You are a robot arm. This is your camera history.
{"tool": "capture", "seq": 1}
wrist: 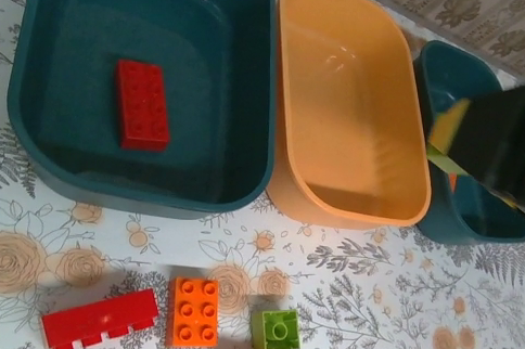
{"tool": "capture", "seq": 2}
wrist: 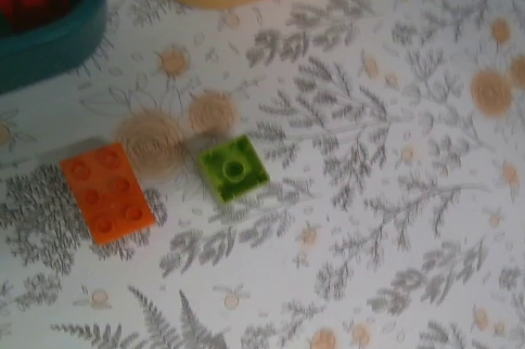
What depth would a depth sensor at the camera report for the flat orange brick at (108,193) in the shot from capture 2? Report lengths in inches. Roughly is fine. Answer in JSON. {"result_in": 9}
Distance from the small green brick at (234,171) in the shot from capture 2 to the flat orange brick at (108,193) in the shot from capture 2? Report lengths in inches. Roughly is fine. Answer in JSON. {"result_in": 3}
